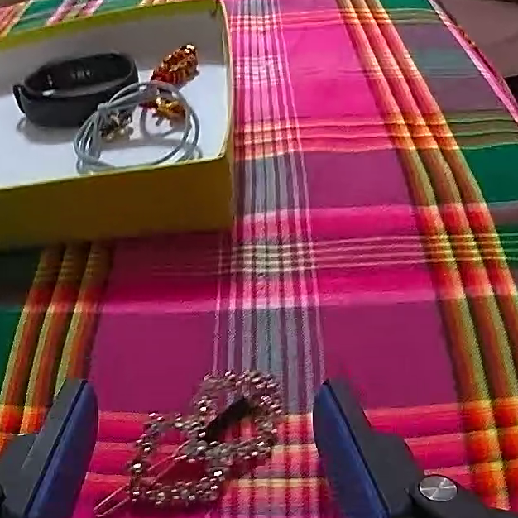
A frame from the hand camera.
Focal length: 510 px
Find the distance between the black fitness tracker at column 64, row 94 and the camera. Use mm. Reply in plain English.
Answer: Depth: 265 millimetres.
